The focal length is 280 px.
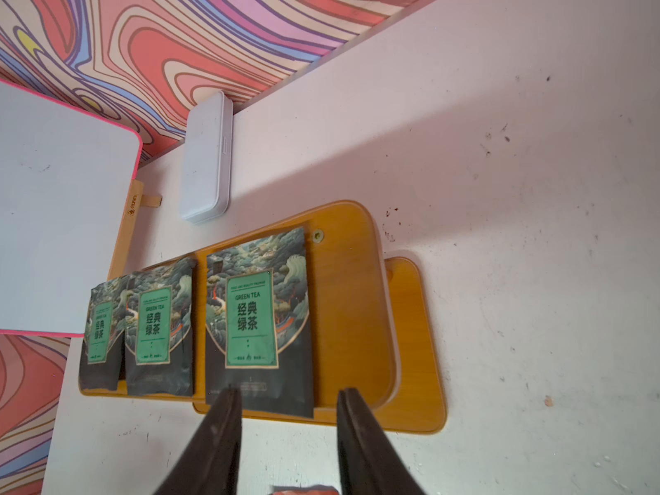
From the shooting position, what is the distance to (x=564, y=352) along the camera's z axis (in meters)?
0.22

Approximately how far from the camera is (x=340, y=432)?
8.8cm

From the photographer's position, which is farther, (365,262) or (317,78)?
(317,78)

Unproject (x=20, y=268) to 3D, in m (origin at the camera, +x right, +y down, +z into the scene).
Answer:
(-0.460, 0.029, 0.352)

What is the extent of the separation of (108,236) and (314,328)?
47.4cm

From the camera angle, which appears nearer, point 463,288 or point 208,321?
point 208,321

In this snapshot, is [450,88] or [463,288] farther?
[450,88]

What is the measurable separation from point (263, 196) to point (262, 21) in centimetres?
21.8

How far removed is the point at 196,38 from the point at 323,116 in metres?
0.22

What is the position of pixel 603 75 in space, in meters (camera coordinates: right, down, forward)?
(0.210, -0.125, 0.248)

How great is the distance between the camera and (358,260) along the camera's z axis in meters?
0.14

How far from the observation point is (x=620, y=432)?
0.20 meters

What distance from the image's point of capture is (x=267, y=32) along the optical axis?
377 mm

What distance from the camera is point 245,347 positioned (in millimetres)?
156

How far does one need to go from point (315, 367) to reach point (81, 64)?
0.56 meters

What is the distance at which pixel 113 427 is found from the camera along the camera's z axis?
1.351ft

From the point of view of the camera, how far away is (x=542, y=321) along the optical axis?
226 mm
